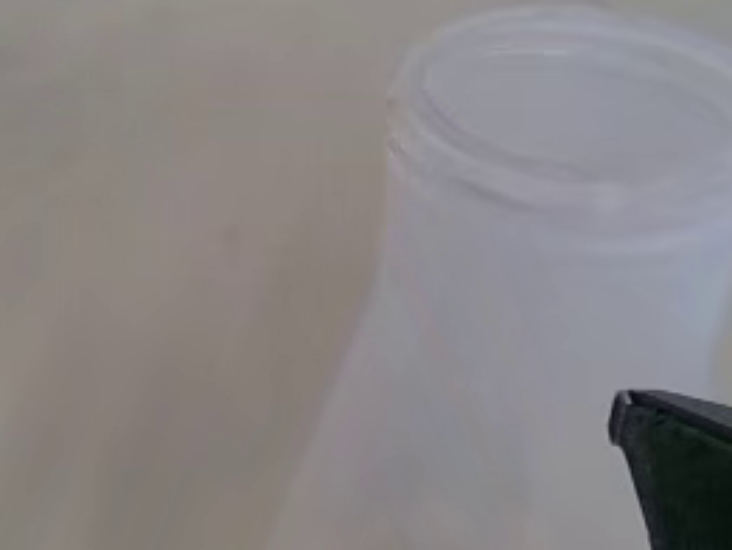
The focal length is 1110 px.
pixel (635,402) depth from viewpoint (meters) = 0.109
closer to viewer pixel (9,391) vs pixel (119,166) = pixel (9,391)
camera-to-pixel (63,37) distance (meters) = 0.411
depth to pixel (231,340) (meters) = 0.275
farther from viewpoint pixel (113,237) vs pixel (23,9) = pixel (23,9)
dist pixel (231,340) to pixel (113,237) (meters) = 0.056
